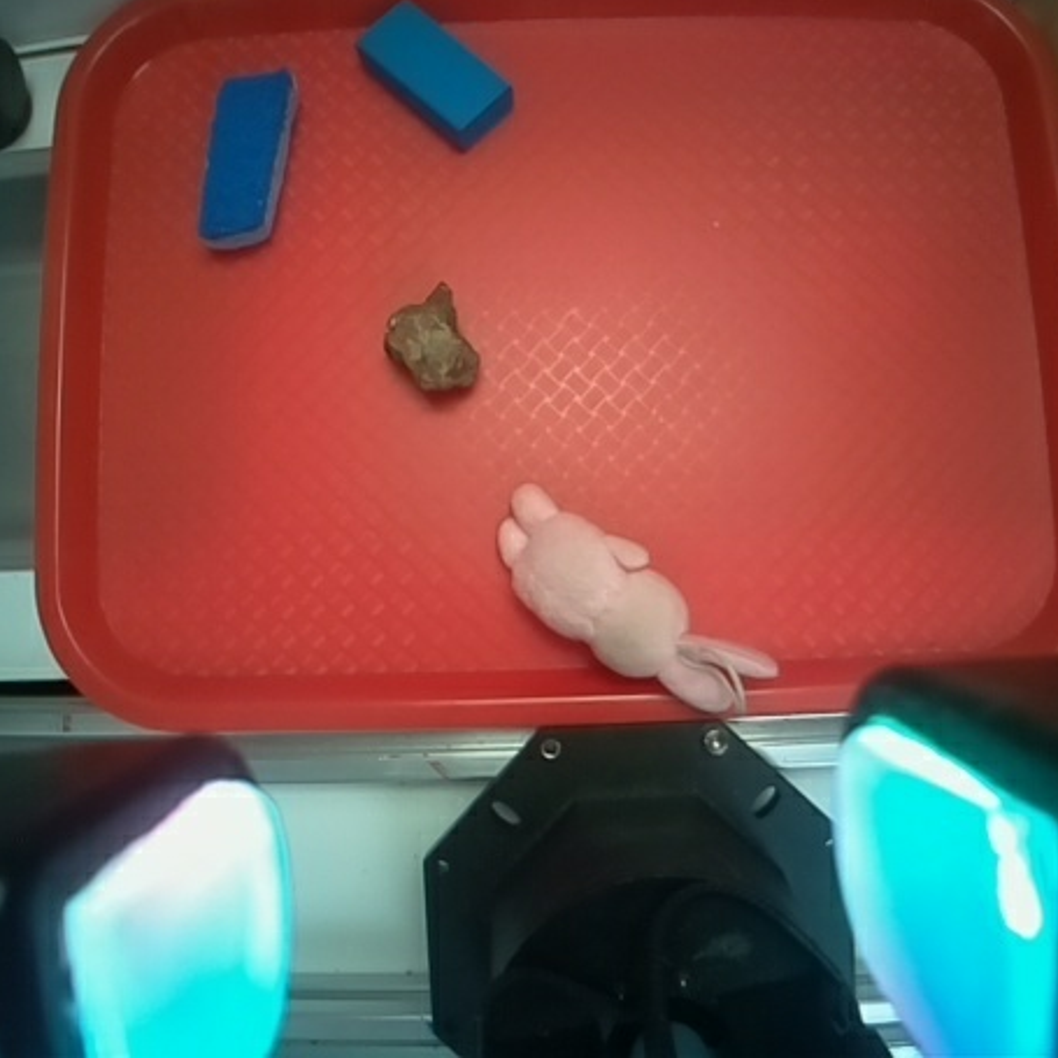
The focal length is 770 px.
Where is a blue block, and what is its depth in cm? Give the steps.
Pixel: (438, 73)
Edge pixels: (378, 21), (494, 125)
Apparent size = sqrt((494 - 378)^2 + (125 - 21)^2) = 156 px
Physical size: about 6.4 cm
Distance = focal length * physical size / apparent size = 770 * 6.4 / 156 = 31.6 cm
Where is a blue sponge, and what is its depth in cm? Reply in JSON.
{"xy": [249, 154], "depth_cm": 29.3}
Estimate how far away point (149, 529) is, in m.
0.294
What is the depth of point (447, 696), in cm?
28.0
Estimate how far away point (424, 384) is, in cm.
27.7
